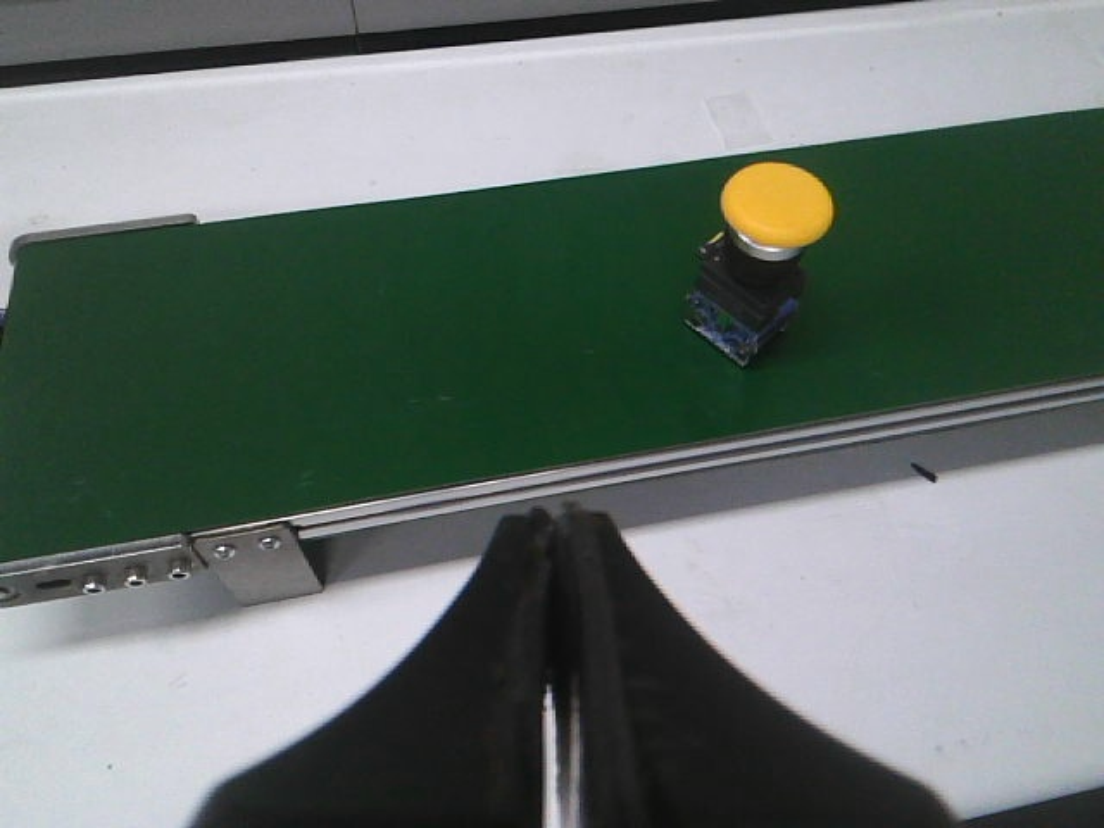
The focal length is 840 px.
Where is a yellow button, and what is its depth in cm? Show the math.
Position in the image: (777, 202)
Endpoints: (721, 205), (832, 205)
Span in pixels = 832 - 721 = 111 px
Real span ≈ 3.7 cm
Depth = focal length × real span / span in pixels = 840 × 3.7 / 111 = 28.0 cm
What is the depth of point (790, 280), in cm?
31.4
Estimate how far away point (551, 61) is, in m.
0.561
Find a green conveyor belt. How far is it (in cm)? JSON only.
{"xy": [254, 370], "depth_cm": 33.7}
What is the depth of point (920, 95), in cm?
55.2
